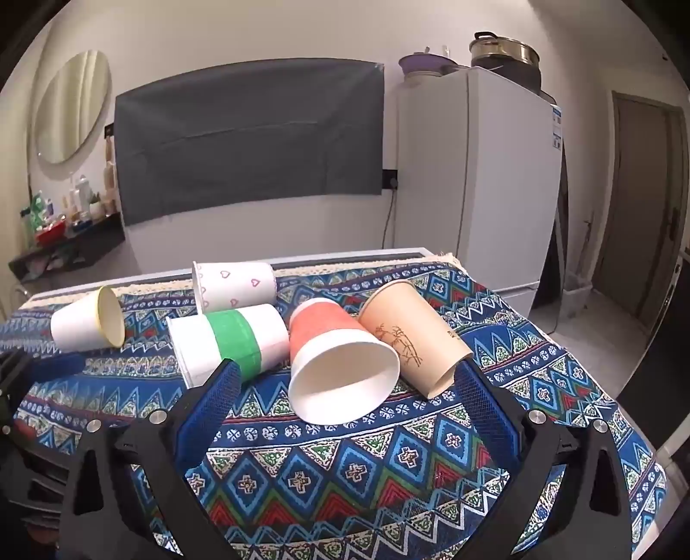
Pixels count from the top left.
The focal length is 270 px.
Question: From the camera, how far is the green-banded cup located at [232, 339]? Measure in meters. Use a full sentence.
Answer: From where the picture was taken, the green-banded cup located at [232, 339] is about 0.177 meters away.

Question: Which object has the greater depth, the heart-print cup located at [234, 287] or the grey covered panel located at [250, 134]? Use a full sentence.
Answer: Of the two, the heart-print cup located at [234, 287] and the grey covered panel located at [250, 134], the farther is the grey covered panel.

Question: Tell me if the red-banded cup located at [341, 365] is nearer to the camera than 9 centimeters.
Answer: no

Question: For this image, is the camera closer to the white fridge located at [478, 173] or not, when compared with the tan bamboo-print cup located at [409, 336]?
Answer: no

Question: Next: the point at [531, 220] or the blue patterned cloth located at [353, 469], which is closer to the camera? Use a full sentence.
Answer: Measured from the camera, the closer of the point at [531, 220] and the blue patterned cloth located at [353, 469] is the blue patterned cloth located at [353, 469].

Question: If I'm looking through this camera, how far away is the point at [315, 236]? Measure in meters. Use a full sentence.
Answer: The depth of the point at [315, 236] is 1.109 meters.

